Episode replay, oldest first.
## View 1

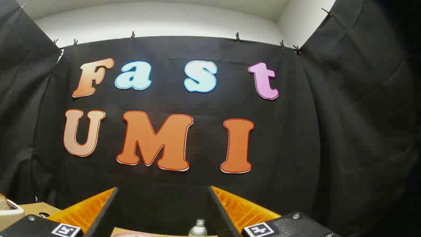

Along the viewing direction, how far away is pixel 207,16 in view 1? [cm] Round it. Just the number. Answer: 166
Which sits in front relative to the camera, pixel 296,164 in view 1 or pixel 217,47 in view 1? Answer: pixel 296,164 in view 1
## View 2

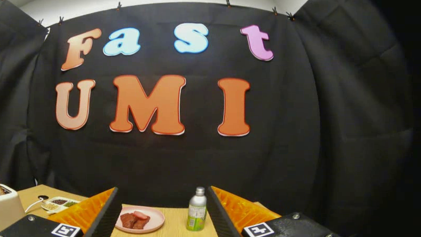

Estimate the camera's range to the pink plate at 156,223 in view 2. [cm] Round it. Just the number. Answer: 48
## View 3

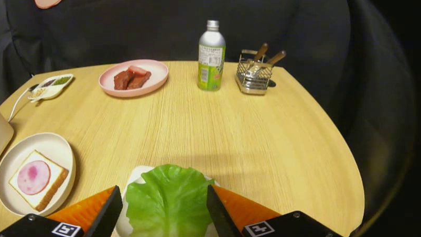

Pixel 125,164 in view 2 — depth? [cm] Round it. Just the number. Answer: 74
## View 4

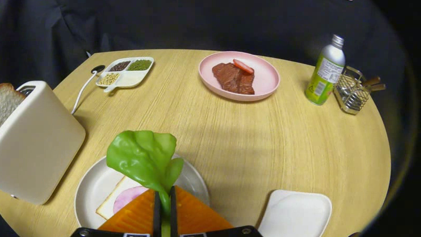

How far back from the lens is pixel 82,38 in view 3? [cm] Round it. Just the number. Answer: 54
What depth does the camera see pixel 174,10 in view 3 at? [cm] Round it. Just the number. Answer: 50
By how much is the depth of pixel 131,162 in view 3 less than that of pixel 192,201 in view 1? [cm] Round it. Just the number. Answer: 48
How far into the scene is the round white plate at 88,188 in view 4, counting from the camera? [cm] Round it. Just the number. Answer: 19
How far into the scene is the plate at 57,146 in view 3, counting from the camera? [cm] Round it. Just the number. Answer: 22
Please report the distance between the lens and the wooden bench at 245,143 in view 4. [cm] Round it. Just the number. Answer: 30
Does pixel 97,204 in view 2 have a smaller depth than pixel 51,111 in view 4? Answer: yes
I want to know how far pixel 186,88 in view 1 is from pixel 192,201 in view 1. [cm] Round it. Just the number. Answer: 68
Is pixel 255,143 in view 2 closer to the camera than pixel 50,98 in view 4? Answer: no
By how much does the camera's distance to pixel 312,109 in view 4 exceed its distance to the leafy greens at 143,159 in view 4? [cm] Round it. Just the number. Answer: 24
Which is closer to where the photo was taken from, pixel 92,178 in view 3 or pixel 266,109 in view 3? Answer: pixel 92,178 in view 3
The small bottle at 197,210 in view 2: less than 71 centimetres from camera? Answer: yes
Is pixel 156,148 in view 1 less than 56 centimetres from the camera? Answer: no
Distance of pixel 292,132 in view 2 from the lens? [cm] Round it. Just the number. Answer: 85
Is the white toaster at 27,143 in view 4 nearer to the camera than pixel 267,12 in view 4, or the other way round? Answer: white toaster at 27,143 in view 4
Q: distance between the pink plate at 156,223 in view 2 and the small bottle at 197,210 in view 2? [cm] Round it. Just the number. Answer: 18
